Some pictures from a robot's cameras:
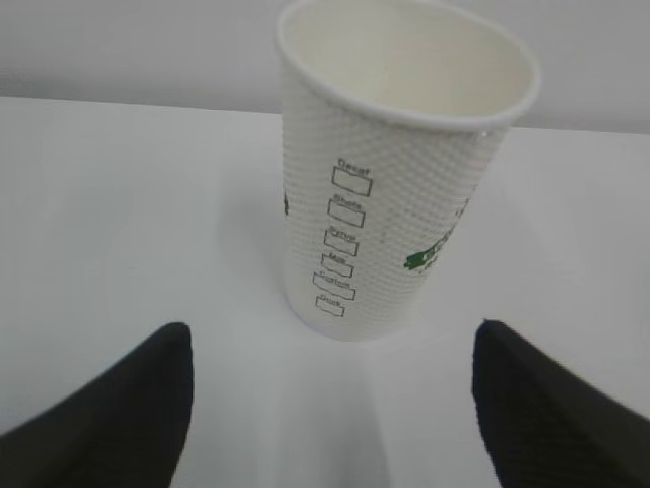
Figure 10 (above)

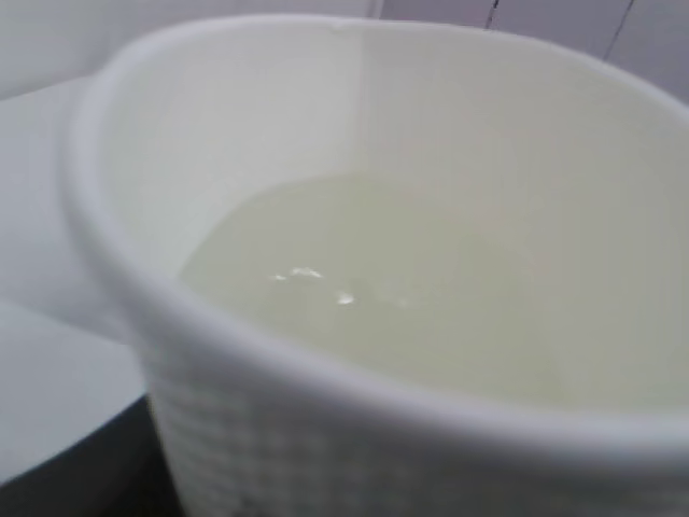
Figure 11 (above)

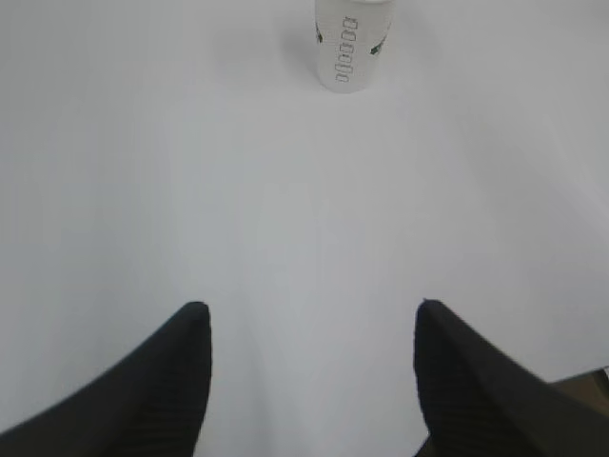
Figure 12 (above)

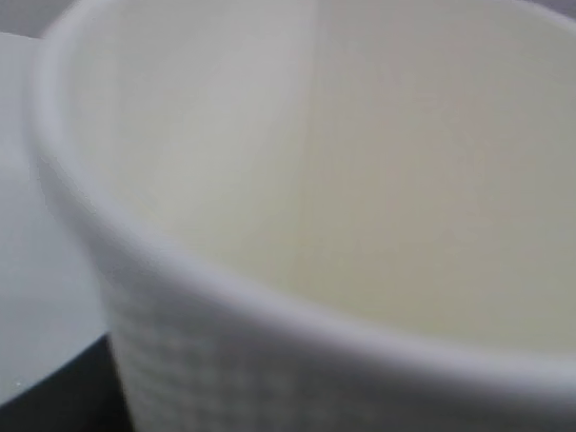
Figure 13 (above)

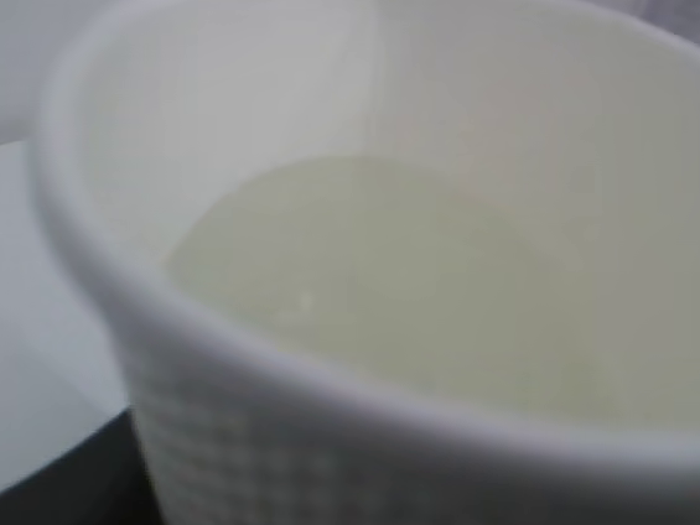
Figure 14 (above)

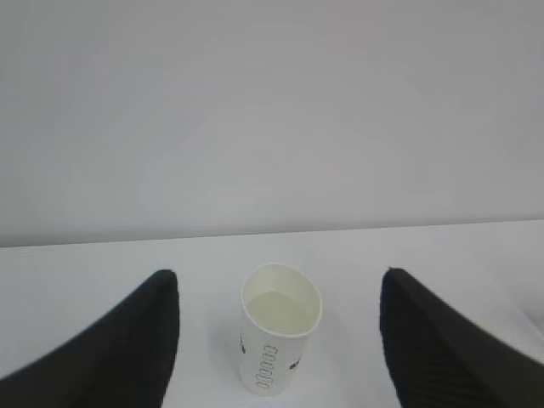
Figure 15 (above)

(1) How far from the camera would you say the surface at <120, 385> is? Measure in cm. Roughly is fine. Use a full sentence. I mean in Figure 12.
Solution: From where the picture was taken, the surface at <120, 385> is about 8 cm away.
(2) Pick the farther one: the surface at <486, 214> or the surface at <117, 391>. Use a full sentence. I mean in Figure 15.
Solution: Comparing the surface at <117, 391> and the surface at <486, 214>, the more distant object is the surface at <486, 214>.
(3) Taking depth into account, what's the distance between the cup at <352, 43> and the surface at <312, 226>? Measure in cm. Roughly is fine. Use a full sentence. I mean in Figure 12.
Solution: A straight line from the cup at <352, 43> to the surface at <312, 226> would be 16 cm long.
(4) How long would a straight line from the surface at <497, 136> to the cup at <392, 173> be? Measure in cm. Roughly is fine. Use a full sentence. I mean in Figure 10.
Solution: The segment joining the surface at <497, 136> and the cup at <392, 173> has a length of 3 cm.
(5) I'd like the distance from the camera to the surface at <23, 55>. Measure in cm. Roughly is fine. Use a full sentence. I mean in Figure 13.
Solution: The distance from the camera to the surface at <23, 55> is 48 cm.
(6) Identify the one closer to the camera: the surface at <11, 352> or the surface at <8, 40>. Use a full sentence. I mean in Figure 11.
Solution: Looking at the surface at <11, 352> and the surface at <8, 40>, the camera sits closer to the surface at <11, 352>.
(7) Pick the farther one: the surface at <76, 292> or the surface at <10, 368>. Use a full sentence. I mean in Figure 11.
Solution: Measured from the camera, the farther of the surface at <76, 292> and the surface at <10, 368> is the surface at <76, 292>.
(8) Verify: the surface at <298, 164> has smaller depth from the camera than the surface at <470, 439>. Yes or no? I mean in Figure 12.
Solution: No
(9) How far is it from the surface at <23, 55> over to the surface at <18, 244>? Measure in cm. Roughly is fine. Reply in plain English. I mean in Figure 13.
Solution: Straight-line distance, the surface at <23, 55> to the surface at <18, 244>: 27 cm.
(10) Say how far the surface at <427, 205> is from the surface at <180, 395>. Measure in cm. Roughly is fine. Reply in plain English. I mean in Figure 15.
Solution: Straight-line distance, the surface at <427, 205> to the surface at <180, 395>: 52 cm.
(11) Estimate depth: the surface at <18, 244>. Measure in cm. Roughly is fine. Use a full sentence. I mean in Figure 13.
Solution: The camera sees the surface at <18, 244> at a depth of 29 cm.
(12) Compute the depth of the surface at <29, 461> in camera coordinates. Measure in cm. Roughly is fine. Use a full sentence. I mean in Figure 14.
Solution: The camera sees the surface at <29, 461> at a depth of 19 cm.
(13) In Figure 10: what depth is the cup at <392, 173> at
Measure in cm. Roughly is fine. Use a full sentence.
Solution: The picture puts the cup at <392, 173> at a depth of 14 cm.
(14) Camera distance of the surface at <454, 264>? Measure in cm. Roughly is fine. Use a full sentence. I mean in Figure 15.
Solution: The surface at <454, 264> appears at a camera distance of 66 cm.
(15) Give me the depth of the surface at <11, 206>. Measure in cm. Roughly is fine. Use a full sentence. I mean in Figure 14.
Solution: The estimated depth of the surface at <11, 206> from the camera is 29 cm.
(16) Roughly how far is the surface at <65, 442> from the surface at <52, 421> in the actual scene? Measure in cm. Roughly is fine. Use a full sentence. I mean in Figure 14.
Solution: The direct distance between the surface at <65, 442> and the surface at <52, 421> works out to 1 cm.
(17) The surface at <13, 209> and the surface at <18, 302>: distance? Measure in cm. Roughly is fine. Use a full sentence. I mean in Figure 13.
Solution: In the real scene, the surface at <13, 209> and the surface at <18, 302> are separated by 8 cm, point to point.
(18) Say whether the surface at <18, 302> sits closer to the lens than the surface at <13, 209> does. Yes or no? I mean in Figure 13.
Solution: Yes
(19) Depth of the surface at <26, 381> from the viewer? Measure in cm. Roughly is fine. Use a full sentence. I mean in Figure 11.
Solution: The depth of the surface at <26, 381> is 24 cm.
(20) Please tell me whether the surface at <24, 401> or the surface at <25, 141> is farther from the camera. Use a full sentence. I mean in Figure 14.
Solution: Comparing the surface at <25, 141> and the surface at <24, 401>, the more distant object is the surface at <25, 141>.
